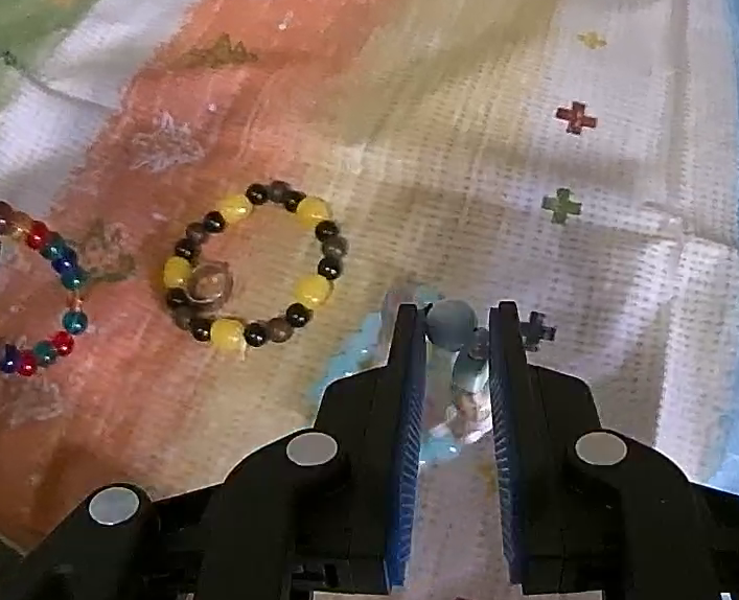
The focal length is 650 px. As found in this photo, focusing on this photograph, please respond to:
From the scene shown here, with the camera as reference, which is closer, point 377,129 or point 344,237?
point 344,237

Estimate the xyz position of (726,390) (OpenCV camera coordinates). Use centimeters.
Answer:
(13.5, 4.0, 22.0)

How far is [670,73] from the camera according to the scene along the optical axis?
0.294 m

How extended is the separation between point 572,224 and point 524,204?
0.022m

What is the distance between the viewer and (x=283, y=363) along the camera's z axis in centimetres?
24.8

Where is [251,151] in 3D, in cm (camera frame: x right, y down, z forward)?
(-5.6, -6.8, 29.4)

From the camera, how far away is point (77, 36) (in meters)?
0.335

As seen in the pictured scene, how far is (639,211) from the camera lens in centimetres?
25.3

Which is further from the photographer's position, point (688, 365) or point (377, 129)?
point (377, 129)

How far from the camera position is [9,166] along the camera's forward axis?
29.6 centimetres

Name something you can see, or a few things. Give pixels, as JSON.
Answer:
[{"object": "multicoloured bead bracelet", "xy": [36, 292]}]

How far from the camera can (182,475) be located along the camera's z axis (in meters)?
0.230

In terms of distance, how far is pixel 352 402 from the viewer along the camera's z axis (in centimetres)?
9.7

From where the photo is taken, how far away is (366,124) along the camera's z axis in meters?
0.292

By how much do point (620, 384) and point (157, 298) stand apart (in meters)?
0.189

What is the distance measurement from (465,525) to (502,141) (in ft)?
0.549

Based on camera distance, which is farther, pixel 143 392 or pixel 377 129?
pixel 377 129

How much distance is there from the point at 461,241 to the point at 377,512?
19.5cm
